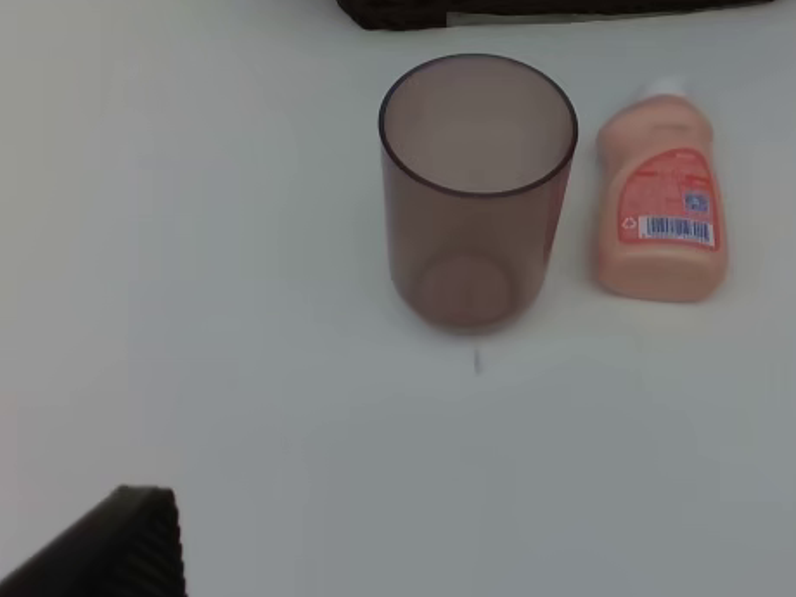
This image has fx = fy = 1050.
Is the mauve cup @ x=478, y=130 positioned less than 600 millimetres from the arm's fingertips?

Yep.

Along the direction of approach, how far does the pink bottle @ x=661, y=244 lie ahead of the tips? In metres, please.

0.283 metres in the pointing direction.

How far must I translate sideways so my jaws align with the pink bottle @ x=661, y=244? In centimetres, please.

For the pink bottle @ x=661, y=244: 7.5 centimetres to the right.

